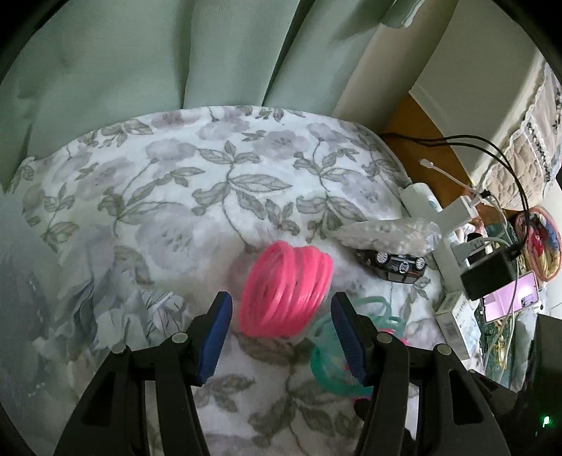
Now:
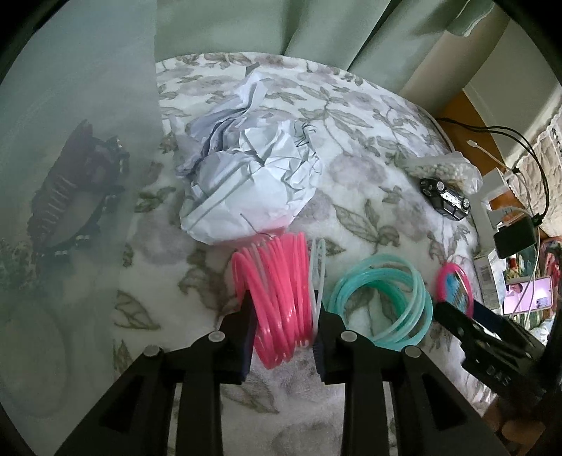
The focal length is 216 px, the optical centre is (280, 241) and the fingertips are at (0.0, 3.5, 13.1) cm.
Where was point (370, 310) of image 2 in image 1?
[292, 428]
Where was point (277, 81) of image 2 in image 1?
[173, 151]
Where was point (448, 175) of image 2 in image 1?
[390, 249]
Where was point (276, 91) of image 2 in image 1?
[169, 170]
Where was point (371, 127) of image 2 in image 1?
[289, 186]
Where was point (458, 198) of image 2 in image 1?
[410, 260]
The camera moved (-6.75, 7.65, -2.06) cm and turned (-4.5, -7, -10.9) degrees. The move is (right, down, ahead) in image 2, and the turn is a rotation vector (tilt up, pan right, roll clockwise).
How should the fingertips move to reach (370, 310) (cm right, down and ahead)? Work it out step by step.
Match in image 1: (292, 428)
Lens distortion: too large to triangulate
Depth ≈ 14.1 cm
Right of the camera ≈ 6.5 cm
Down from the camera ≈ 5.0 cm
From the fingertips = (right, down, depth) - fingertips = (6.5, 5.0, 14.1) - (0.0, 3.5, 13.1) = (6.5, 1.5, 1.0) cm
Is that point where the fingertips would close? no
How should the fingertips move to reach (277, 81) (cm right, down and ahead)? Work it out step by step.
Match in image 1: (173, 151)
Lens distortion: too large to triangulate
Depth ≈ 22.8 cm
Right of the camera ≈ -0.3 cm
Down from the camera ≈ -21.2 cm
From the fingertips = (right, down, depth) - fingertips = (-0.3, -21.2, 22.8) - (0.0, 3.5, 13.1) = (-0.3, -24.7, 9.7) cm
Is that point where the fingertips would close? no
